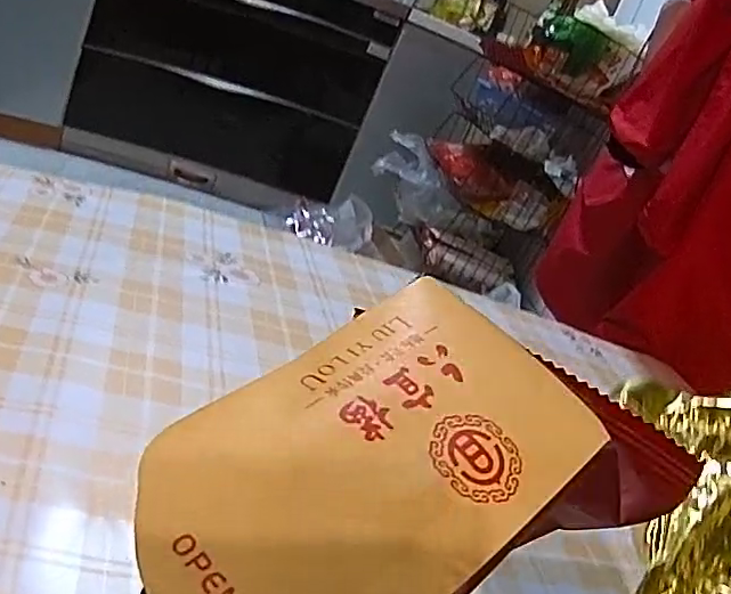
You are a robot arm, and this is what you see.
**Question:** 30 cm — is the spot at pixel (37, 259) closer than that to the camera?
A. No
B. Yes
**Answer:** A

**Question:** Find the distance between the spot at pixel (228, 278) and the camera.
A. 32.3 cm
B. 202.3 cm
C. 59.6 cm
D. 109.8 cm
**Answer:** C

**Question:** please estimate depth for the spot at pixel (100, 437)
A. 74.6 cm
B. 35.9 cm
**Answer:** B

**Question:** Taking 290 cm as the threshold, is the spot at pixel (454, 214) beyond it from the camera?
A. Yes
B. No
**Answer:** B

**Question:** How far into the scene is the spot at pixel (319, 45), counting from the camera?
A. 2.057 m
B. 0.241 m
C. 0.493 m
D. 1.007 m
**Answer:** A

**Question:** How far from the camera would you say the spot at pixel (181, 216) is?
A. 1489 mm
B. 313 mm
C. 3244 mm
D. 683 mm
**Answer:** D

